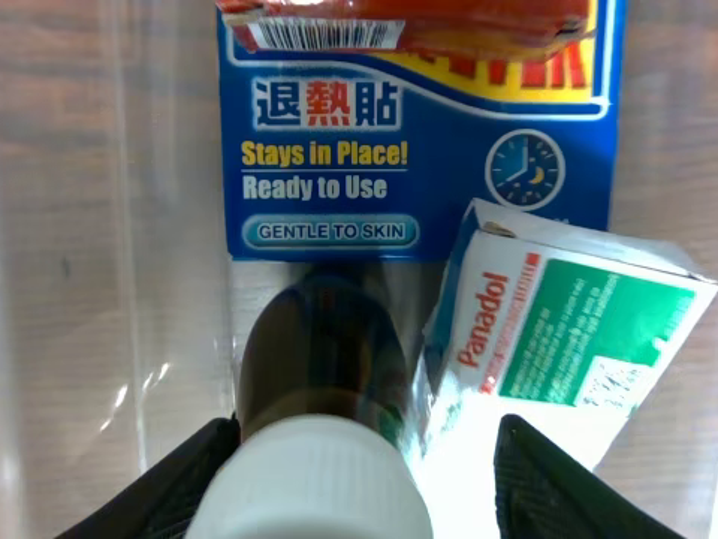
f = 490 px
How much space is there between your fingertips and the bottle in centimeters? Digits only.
3.5
